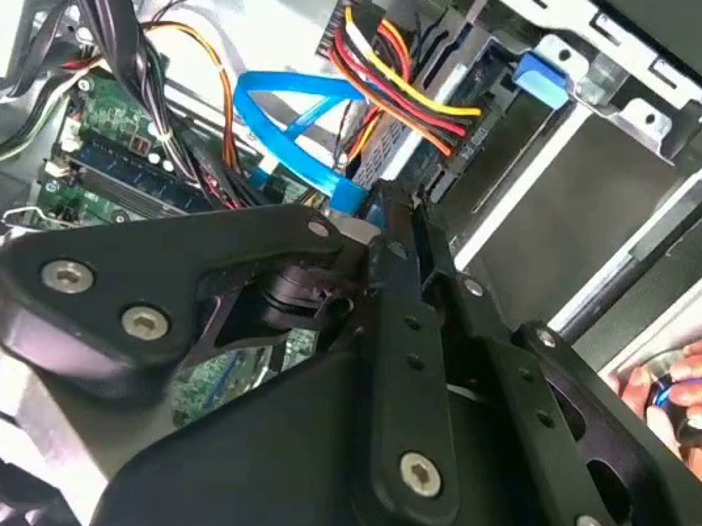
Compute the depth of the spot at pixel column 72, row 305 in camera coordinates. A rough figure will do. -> About 7 cm
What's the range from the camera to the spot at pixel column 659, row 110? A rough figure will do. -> About 15 cm
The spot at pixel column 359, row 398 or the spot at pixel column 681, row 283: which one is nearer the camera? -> The spot at pixel column 359, row 398
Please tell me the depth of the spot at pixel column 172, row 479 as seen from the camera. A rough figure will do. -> About 6 cm
